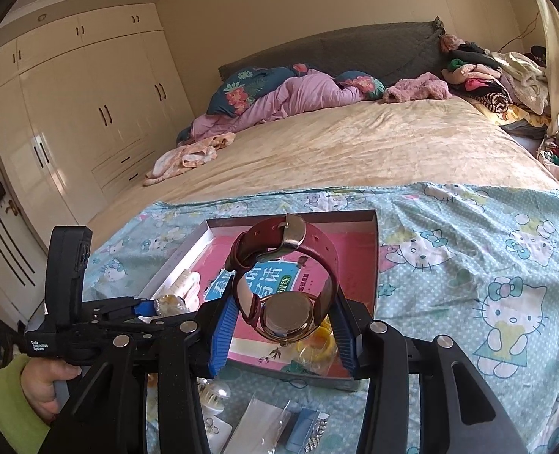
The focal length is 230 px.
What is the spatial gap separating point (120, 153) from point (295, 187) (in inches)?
88.43

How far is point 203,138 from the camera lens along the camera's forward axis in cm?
142.6

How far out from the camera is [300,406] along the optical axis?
0.164 metres

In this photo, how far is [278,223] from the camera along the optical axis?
3.53 inches

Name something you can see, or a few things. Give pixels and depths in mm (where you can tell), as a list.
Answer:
- dark red strap (319, 252): 87 mm
- wardrobe (76, 108)
- card (213, 429)

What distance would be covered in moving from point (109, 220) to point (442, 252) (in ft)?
3.674

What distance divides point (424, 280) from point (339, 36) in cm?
203.6

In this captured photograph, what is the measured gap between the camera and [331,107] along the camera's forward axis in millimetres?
1281

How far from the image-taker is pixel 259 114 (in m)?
1.403

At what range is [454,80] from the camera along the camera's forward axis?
97.5 cm

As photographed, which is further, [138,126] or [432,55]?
[138,126]

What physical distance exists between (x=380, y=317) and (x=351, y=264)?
0.278ft

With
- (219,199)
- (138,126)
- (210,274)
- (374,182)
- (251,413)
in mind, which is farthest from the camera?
(138,126)

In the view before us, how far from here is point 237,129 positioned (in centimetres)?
146.4

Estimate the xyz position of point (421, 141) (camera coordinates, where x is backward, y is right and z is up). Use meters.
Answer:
(-0.548, 0.408, 0.247)

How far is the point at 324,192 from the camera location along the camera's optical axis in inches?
17.53

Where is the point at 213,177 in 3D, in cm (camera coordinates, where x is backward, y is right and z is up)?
(-76.0, -22.4, 16.9)

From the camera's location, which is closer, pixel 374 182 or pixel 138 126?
pixel 374 182
